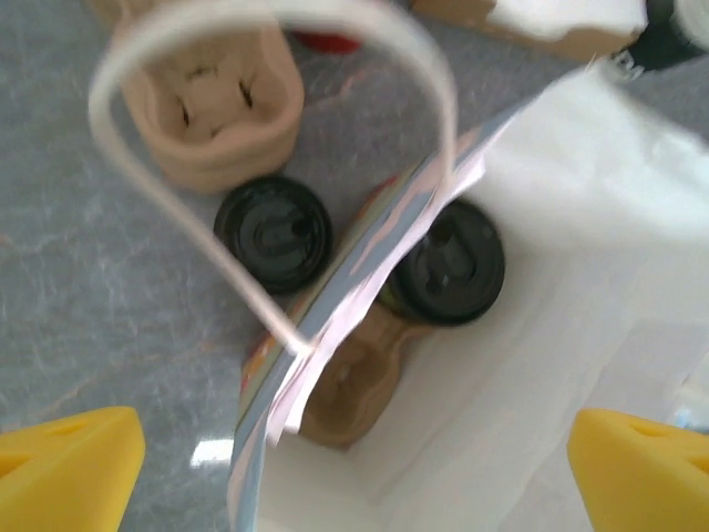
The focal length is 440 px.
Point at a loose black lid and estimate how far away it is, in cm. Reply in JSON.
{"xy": [273, 233], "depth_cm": 34.3}
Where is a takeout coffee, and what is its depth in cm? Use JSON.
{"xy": [445, 262], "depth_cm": 28.6}
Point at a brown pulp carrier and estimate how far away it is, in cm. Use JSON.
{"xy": [346, 388], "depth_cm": 38.2}
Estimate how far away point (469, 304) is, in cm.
28.6
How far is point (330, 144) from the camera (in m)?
0.395
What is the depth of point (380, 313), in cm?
37.0
